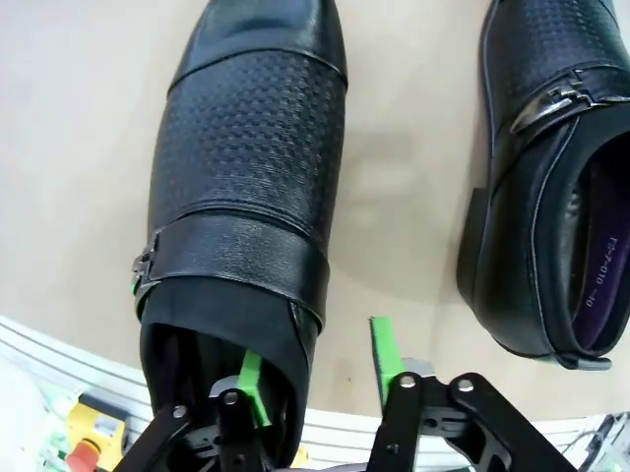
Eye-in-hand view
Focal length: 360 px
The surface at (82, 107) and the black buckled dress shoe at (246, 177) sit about 140 mm from each other.
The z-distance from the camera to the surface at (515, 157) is 145 mm.
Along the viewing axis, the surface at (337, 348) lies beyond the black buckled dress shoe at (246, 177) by 93 mm.
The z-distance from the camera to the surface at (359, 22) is 169 mm.
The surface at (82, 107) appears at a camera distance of 171 mm.
